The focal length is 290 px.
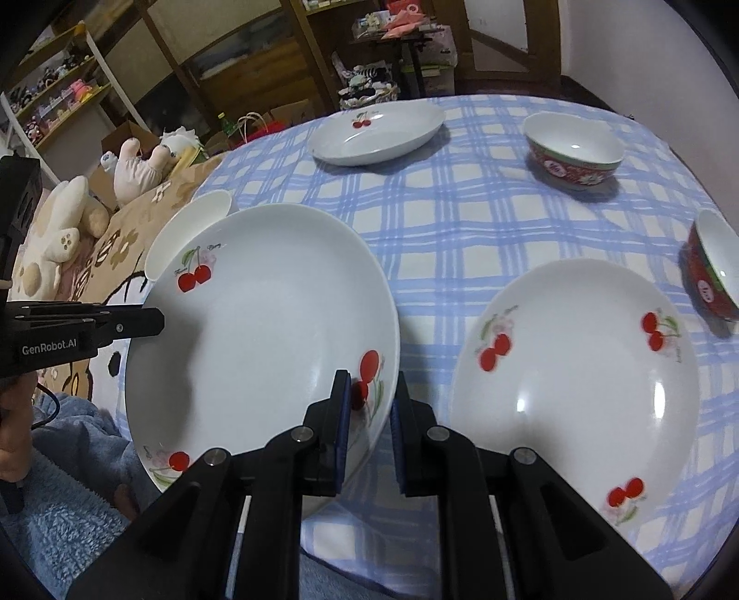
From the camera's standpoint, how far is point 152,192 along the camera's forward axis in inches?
22.44

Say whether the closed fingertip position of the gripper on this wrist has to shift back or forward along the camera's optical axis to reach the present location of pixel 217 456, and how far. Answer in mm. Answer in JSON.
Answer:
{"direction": "back", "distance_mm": 66}

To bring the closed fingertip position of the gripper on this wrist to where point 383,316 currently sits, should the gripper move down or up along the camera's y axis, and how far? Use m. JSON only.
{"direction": "up", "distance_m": 0.032}

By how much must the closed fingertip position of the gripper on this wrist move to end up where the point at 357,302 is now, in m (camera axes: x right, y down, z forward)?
(-0.007, -0.038, 0.008)

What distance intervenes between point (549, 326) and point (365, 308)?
127 millimetres

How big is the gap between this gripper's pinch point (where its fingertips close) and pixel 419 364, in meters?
0.066

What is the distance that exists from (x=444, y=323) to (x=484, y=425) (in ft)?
0.251

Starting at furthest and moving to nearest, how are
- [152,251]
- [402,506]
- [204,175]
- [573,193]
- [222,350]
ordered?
[204,175]
[152,251]
[573,193]
[222,350]
[402,506]

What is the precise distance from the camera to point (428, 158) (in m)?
0.289

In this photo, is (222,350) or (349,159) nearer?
(222,350)

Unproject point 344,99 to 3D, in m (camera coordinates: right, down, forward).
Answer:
(-0.115, -0.957, 1.068)

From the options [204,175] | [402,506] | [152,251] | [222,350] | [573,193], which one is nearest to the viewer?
[402,506]

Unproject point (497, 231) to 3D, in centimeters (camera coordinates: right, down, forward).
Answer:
(10.5, -6.1, 21.1)

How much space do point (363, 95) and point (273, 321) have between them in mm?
1279

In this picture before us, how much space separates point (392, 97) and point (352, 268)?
133.3 cm

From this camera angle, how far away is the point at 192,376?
0.525 feet

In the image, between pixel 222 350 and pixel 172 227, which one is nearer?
pixel 222 350

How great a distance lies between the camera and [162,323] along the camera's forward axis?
16.3 cm

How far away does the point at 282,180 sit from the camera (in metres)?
0.348

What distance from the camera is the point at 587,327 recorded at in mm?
155

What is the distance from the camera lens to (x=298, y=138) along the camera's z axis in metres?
0.413

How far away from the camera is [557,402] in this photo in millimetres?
143

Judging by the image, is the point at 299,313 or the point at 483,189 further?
the point at 483,189

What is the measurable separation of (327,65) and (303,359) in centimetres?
144.3

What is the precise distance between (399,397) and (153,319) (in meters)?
0.170

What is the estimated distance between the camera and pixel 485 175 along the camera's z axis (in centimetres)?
24.2

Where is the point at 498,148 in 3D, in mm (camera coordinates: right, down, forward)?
(153, -186, 274)
